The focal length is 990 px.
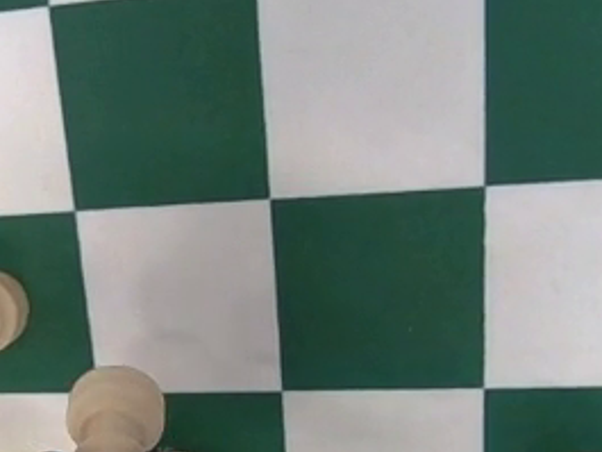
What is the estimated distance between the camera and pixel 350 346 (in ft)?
0.607

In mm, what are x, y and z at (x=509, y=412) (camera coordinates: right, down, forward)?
(38, 34, 185)

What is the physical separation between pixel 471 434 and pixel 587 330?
0.028 m

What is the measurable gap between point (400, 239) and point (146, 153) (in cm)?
4.8

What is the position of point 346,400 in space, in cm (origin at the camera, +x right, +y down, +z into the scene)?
(0.8, 3.3, 18.7)

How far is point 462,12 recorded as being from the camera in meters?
0.170

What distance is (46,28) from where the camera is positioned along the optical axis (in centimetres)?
17.7

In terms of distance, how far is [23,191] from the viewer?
7.27 inches

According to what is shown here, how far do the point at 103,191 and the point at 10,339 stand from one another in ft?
0.112

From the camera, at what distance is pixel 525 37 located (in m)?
0.170

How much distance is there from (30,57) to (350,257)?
68 millimetres

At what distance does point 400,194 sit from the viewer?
0.584 feet

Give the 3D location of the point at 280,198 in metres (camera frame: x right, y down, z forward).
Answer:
(-0.004, -0.005, 0.180)

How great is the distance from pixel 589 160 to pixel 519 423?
49mm

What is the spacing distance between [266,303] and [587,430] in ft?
0.205

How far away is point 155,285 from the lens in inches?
7.33

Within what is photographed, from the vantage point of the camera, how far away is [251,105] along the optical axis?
17.7 cm

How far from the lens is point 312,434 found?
19.0 centimetres
